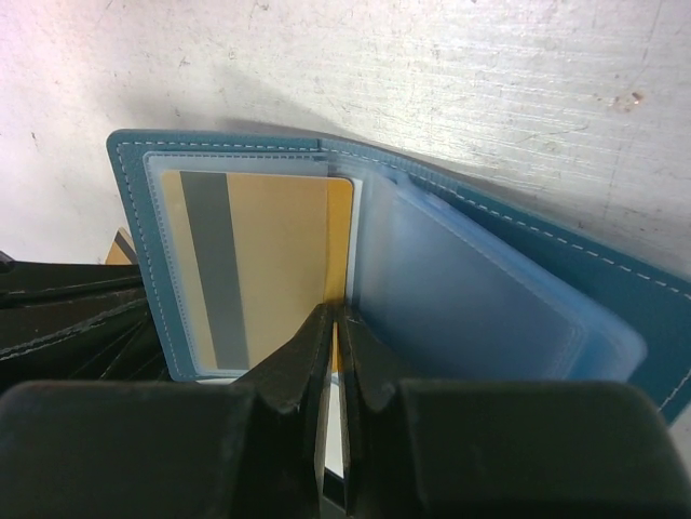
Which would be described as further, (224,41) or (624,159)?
(224,41)

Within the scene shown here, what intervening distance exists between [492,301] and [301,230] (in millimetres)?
60

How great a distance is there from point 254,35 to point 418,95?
5.4 centimetres

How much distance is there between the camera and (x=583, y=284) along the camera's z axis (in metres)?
0.091

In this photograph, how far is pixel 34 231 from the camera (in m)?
0.322

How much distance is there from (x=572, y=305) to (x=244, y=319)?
4.16 inches

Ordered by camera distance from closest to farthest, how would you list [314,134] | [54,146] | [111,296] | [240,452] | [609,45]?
1. [240,452]
2. [609,45]
3. [314,134]
4. [111,296]
5. [54,146]

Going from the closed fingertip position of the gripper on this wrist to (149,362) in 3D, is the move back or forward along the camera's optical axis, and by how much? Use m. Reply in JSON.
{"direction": "forward", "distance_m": 0.021}

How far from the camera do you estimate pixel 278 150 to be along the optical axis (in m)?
0.119

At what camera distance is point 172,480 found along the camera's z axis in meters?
0.029

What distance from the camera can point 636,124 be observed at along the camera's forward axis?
7.9cm

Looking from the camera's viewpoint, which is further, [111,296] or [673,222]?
[111,296]

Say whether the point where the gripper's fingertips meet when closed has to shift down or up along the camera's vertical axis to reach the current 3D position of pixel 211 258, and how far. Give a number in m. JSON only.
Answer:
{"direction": "up", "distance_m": 0.018}

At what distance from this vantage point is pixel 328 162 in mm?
121

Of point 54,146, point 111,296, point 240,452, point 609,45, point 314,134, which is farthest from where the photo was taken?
point 54,146

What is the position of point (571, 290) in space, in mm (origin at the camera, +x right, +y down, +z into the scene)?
(50, 7, 92)

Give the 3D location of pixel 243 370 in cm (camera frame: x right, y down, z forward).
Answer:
(-3.9, 4.4, 16.7)

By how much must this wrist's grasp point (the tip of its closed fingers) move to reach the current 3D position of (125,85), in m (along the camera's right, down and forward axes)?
(-0.083, -0.087, 0.018)

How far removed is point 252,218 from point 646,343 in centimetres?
10.5

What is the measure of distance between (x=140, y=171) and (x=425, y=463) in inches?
4.63

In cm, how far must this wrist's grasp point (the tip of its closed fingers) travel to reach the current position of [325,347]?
4.2

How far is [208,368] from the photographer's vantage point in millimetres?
165

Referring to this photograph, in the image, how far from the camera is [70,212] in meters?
0.262

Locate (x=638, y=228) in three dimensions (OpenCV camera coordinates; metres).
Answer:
(0.061, -0.006, 0.087)

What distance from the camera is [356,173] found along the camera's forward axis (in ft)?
0.391

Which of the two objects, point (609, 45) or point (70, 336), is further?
point (70, 336)

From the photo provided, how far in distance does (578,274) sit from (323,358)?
0.061 meters
